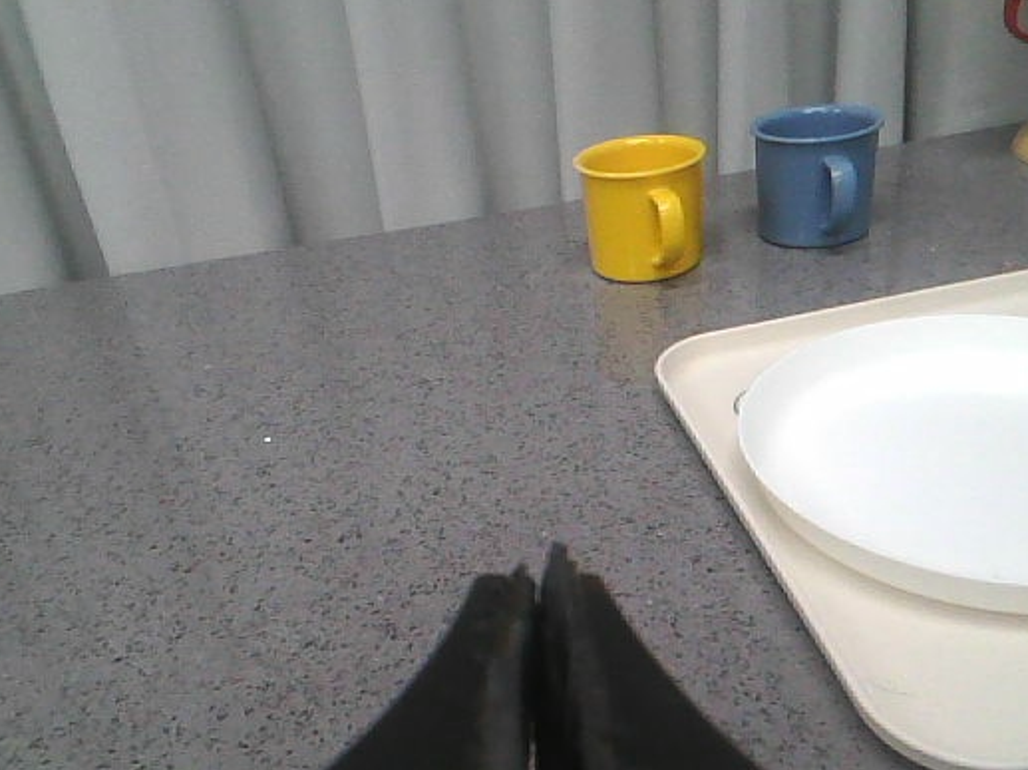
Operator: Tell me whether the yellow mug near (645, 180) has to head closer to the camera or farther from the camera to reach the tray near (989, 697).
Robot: closer
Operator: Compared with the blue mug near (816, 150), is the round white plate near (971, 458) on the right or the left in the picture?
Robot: right
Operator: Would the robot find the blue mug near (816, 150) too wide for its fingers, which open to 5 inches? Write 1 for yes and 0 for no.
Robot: 0
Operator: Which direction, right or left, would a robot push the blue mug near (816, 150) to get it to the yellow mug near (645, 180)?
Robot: left
